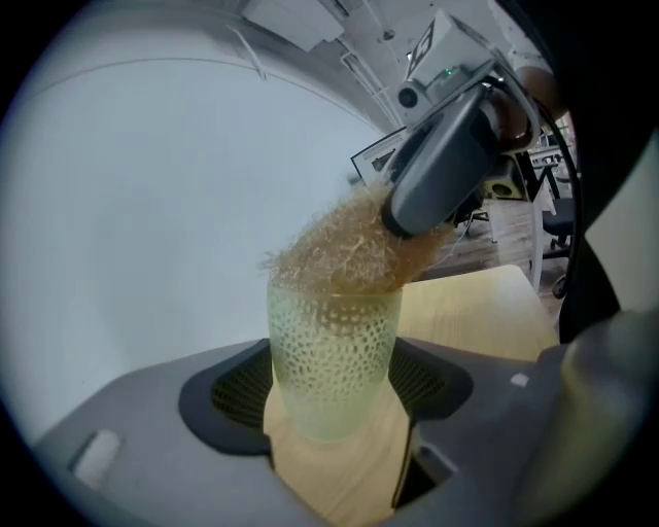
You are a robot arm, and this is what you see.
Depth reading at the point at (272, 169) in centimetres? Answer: 57.3 centimeters
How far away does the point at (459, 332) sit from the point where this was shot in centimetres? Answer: 18.6 centimeters
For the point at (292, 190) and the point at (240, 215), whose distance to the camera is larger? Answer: the point at (292, 190)
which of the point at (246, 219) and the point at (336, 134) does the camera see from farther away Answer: the point at (336, 134)
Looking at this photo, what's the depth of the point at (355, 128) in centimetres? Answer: 153.5 centimeters
